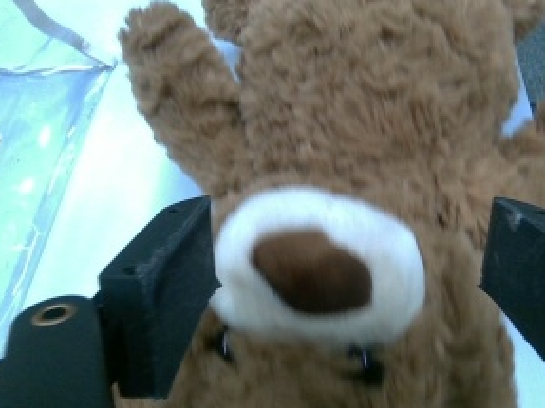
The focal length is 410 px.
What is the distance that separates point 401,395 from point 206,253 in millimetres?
60

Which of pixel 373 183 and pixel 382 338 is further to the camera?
pixel 373 183

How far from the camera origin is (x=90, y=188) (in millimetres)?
294

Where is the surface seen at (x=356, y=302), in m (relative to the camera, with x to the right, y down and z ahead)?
(0.017, 0.020, 0.084)

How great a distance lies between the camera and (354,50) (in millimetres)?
136

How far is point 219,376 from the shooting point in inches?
3.59

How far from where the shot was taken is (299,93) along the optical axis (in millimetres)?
146

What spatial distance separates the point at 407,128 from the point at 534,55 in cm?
112.8

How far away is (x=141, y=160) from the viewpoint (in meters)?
0.294

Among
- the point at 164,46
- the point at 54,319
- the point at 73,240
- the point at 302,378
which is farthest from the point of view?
the point at 73,240

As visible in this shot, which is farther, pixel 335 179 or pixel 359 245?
pixel 335 179

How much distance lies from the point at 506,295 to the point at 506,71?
9.2cm

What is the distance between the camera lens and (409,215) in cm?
12.2

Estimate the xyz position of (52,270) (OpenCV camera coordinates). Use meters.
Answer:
(-0.137, 0.042, 0.274)

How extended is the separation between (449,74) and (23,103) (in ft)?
1.106

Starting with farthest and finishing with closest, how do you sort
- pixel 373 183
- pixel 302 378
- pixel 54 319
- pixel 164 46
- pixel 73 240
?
pixel 73 240 → pixel 164 46 → pixel 373 183 → pixel 302 378 → pixel 54 319

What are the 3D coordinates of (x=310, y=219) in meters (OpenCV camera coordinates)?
(0.009, 0.003, 0.091)

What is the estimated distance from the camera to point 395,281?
3.41 inches

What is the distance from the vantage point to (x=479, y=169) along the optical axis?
0.454 feet

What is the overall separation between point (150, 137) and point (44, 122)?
3.79 inches

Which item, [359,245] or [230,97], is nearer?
[359,245]

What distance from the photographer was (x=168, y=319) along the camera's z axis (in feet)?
0.246
